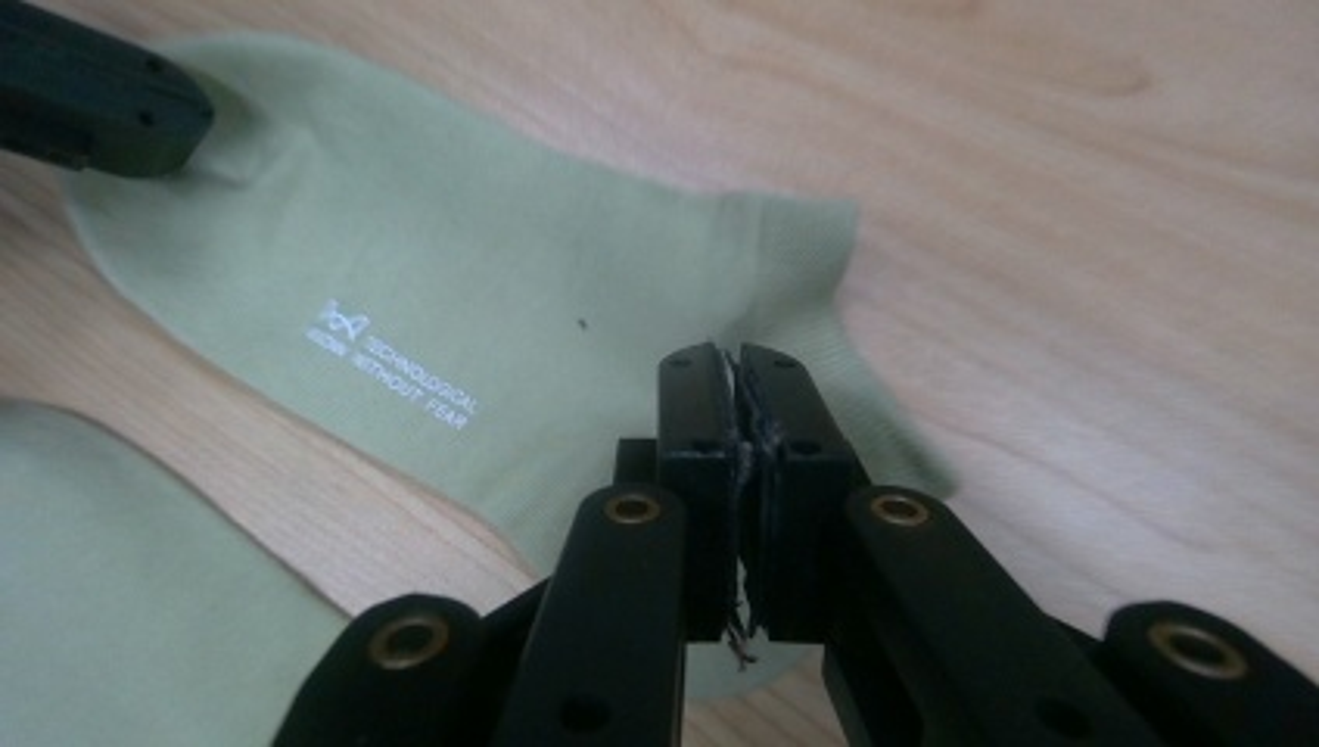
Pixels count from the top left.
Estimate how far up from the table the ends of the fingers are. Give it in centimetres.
The fingertips are 2.5 cm off the table.
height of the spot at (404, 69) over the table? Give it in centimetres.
Measured up from the table, the spot at (404, 69) is at 0.0 cm.
